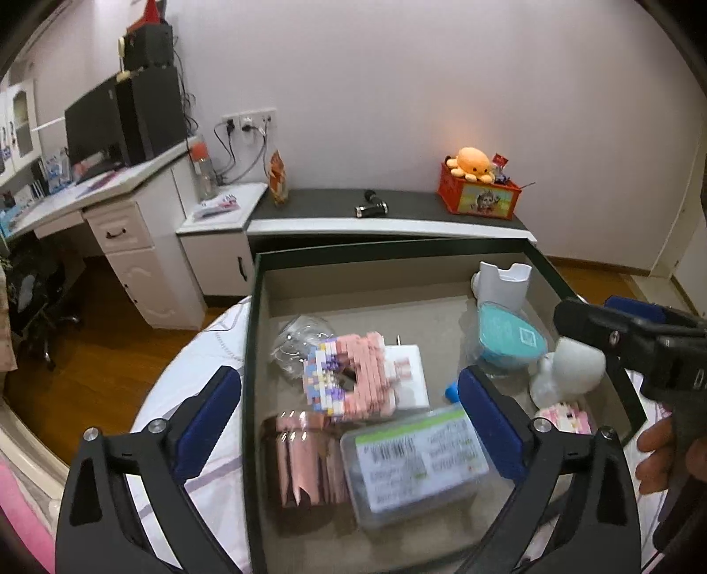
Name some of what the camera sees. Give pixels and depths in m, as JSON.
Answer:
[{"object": "dark-rimmed box", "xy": [252, 336], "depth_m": 0.169}, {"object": "rose-gold cup", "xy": [305, 464], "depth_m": 0.116}, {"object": "white charger", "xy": [409, 375], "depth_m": 0.174}]

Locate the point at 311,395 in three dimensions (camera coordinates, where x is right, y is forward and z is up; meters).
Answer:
(-0.022, 0.156, -0.064)

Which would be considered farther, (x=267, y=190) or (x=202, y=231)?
(x=267, y=190)

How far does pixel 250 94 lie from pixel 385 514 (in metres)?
1.282

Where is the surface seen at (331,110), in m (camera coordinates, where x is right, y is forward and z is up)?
(-0.064, 0.945, 0.746)

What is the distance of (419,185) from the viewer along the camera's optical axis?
1.182 meters

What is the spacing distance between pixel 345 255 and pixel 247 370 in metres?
0.128

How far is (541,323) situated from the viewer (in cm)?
23.1

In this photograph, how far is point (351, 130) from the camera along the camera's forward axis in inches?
39.80

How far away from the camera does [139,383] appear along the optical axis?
0.871 m

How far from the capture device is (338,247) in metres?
0.227

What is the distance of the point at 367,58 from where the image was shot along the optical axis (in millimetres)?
782

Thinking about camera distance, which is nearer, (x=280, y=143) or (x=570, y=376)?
(x=570, y=376)

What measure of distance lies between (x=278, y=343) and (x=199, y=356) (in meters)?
0.074

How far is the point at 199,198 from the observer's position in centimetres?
104.3

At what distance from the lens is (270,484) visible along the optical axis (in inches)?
4.31

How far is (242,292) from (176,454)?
3.762 feet

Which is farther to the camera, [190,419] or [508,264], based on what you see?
[508,264]
